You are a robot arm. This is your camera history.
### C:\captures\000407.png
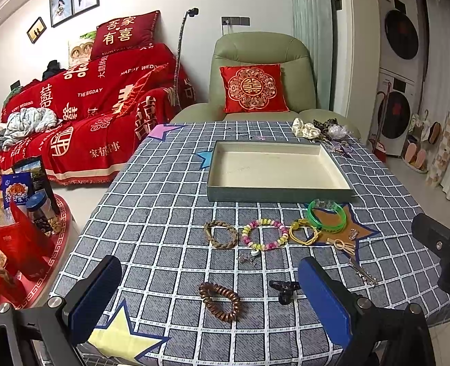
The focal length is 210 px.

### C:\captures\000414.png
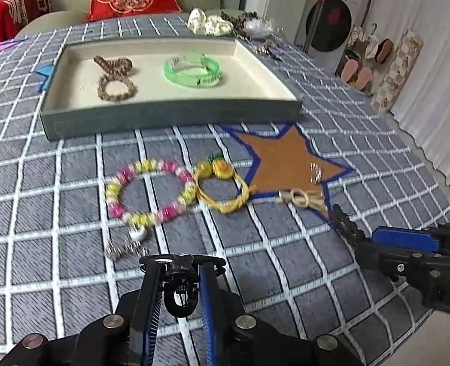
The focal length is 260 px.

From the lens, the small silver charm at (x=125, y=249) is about 17.0 centimeters away.
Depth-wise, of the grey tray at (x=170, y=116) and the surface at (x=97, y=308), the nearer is the surface at (x=97, y=308).
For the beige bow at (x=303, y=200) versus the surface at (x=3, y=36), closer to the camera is the beige bow at (x=303, y=200).
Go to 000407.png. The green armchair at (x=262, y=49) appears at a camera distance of 131.2 centimeters.
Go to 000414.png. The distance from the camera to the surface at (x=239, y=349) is 6.9 centimeters.
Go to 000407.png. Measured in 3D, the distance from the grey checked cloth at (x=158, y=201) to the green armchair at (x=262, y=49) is 143.4 centimeters.
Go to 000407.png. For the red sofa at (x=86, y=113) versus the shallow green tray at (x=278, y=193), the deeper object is the red sofa.
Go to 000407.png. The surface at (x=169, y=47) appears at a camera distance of 163.4 centimeters.
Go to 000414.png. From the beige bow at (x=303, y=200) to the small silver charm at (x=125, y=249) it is 15.9 centimeters.
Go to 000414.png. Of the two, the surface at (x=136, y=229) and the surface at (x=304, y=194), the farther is the surface at (x=304, y=194).
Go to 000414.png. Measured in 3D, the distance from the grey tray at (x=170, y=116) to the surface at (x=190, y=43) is 22.1 centimeters.
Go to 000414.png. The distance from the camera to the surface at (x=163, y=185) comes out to 21.5 centimeters.
